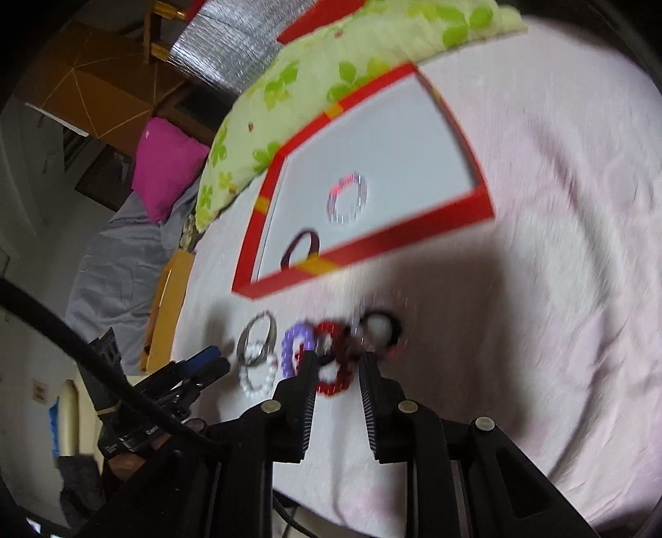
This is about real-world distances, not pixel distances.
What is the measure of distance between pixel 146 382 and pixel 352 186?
1.044ft

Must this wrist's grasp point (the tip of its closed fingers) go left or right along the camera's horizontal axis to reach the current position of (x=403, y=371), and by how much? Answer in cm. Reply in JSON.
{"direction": "right", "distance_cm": 4.0}

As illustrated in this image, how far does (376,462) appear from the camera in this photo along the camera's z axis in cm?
13.3

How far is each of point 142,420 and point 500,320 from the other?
0.900 ft

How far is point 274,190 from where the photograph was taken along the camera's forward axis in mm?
353

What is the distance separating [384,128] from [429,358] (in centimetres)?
23.4

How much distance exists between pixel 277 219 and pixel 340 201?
120mm

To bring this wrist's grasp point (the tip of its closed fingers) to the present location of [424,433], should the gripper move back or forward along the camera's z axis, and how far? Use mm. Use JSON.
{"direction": "back", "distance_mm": 65}

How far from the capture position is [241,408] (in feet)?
0.822

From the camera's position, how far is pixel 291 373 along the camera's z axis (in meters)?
0.207

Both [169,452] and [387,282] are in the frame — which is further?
[387,282]

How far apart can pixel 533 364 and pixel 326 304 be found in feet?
0.510

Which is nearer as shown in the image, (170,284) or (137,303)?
(170,284)

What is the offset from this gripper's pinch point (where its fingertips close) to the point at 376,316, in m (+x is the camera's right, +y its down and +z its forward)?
(0.026, -0.020, 0.038)

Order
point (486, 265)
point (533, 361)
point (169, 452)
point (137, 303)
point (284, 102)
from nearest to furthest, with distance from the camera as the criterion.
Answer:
point (169, 452) → point (533, 361) → point (486, 265) → point (284, 102) → point (137, 303)

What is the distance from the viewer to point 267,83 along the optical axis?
379 millimetres

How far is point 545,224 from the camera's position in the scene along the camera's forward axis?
0.108 m

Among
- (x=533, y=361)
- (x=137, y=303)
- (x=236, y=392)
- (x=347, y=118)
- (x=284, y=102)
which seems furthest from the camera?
(x=137, y=303)

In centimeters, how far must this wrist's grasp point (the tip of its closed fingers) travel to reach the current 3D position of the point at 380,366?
3.9

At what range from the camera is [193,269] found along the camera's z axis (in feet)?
2.074

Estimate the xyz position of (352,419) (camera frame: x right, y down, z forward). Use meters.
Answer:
(0.011, 0.086, 0.156)

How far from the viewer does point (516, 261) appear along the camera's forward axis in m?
0.116

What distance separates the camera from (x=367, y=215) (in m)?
0.204

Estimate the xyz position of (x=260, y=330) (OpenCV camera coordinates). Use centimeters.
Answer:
(-8.2, 4.2, 26.5)

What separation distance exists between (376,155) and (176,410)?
0.974 feet

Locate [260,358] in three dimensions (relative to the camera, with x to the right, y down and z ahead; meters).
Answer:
(-0.077, 0.068, 0.248)

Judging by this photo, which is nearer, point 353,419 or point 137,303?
point 353,419
